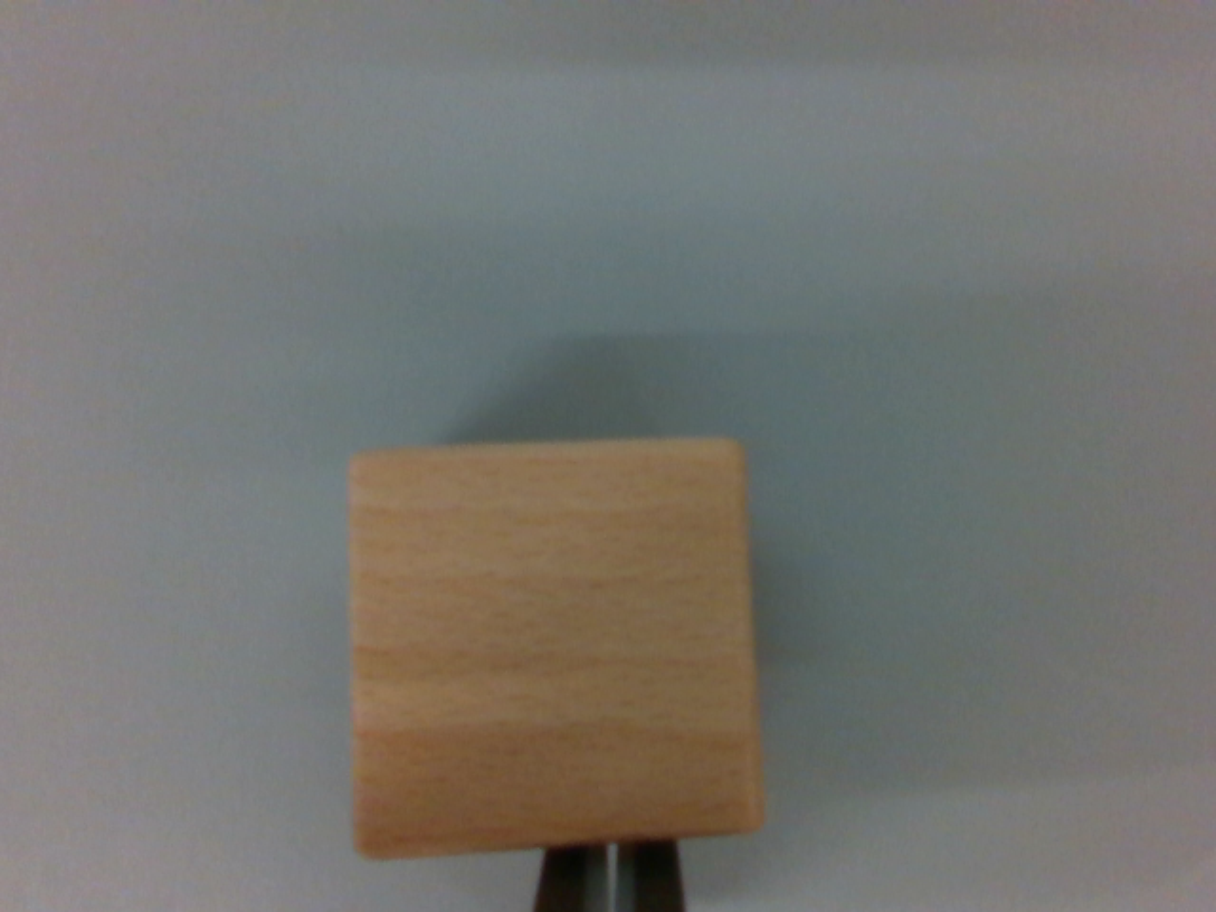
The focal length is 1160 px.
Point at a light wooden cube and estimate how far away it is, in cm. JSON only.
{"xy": [551, 593], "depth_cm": 12.8}
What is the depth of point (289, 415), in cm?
16.5
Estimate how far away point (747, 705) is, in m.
0.130
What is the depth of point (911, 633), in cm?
17.4
